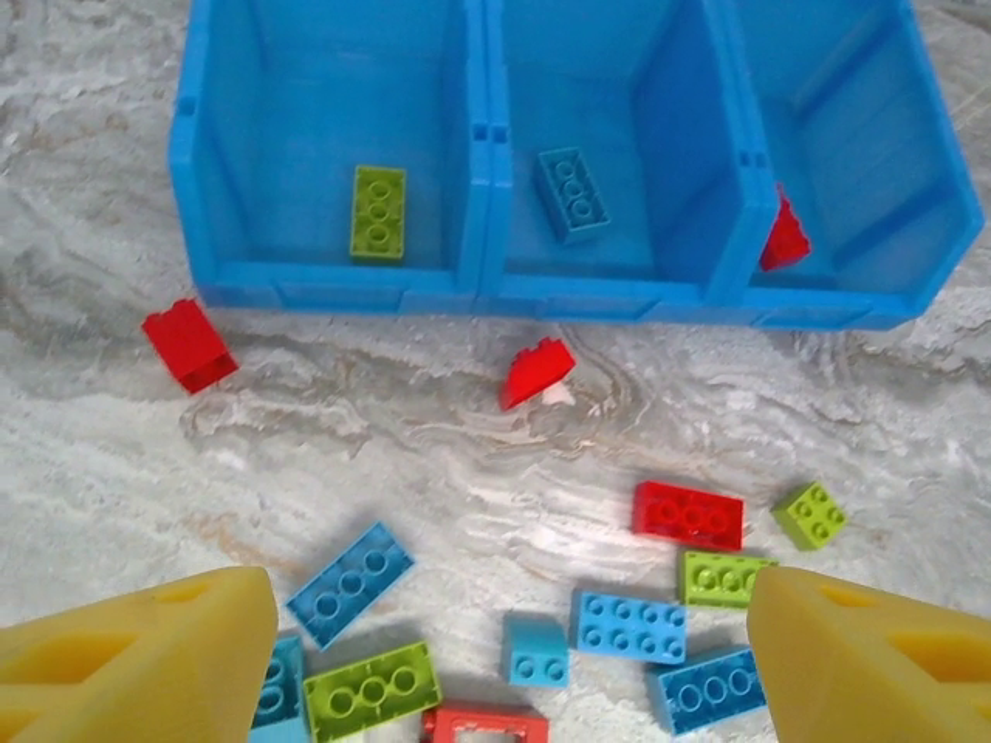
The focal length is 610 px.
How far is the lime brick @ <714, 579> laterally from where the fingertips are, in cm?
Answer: The TCP must translate sideways to align with the lime brick @ <714, 579>, by 12.4 cm right.
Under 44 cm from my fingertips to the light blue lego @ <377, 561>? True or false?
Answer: True
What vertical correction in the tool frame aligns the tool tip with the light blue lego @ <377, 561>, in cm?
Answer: The gripper's vertical error to the light blue lego @ <377, 561>, expressed in its own frame, is 16.0 cm down.
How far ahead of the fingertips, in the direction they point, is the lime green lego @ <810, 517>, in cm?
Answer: The remaining forward travel before the fingers are even with the lime green lego @ <810, 517> is 23.6 cm.
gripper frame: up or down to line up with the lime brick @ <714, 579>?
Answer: For pointing at the lime brick @ <714, 579>, the required vertical shift in the gripper's own frame is down.
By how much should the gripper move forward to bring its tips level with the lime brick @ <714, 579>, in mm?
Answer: The forward offset of the lime brick @ <714, 579> from the gripper's fingertips along the gripper's pointing direction is 209 mm.
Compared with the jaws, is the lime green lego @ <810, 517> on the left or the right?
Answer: To bring the tool in line with the lime green lego @ <810, 517>, nudge it right.
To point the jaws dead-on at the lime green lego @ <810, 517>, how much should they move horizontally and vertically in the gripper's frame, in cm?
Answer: The sideways and vertical offset from the gripper's axis to the lime green lego @ <810, 517> is 18.9 cm right and 17.4 cm down.
